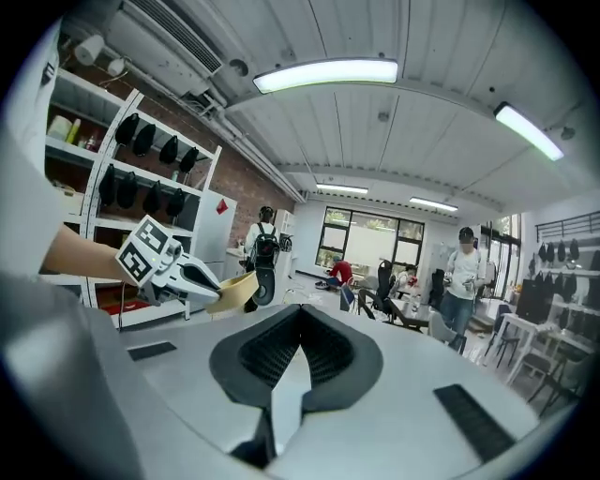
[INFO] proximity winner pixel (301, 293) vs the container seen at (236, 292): The container seen at (236, 292).
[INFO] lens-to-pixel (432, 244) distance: 3.59 m.
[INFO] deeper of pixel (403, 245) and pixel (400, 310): Pixel (403, 245).
